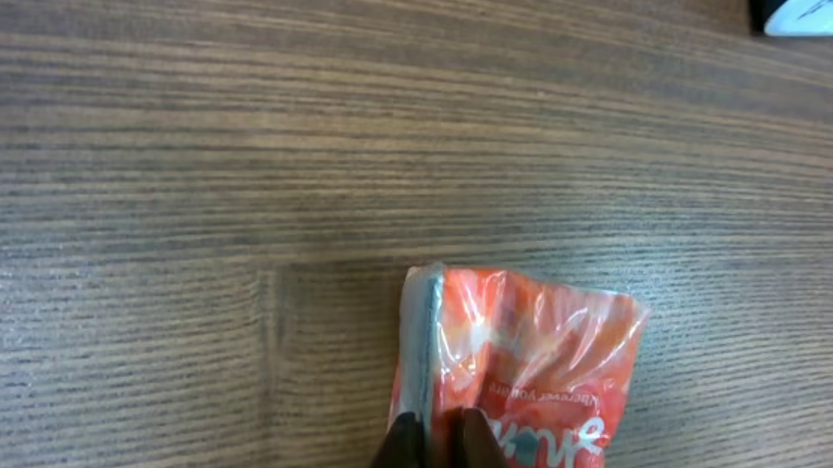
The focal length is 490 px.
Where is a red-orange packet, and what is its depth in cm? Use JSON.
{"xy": [519, 344], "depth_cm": 10.3}
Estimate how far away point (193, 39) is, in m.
0.102
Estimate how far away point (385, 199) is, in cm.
11.7
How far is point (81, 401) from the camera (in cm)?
9.3
